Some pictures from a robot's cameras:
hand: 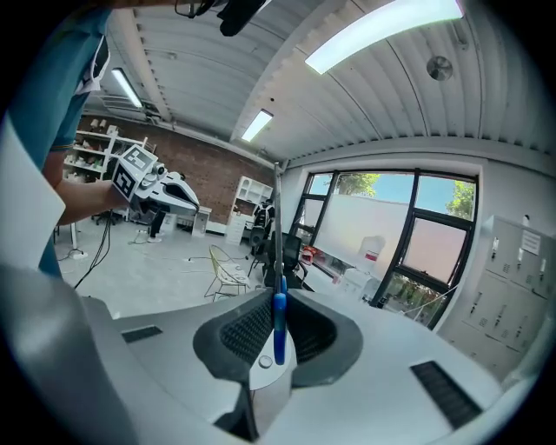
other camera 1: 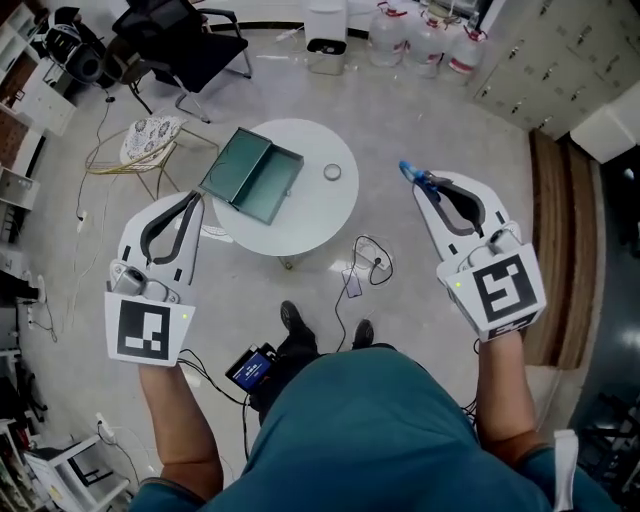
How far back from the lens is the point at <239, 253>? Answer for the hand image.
3.30 m.
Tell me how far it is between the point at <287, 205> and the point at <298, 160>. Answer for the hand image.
1.50 m.
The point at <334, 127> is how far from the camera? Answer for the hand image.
2.00 m.
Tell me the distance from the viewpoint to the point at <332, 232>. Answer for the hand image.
2.85 m.
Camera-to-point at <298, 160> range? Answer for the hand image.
3.91 m.
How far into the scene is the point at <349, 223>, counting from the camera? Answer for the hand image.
2.53 m.
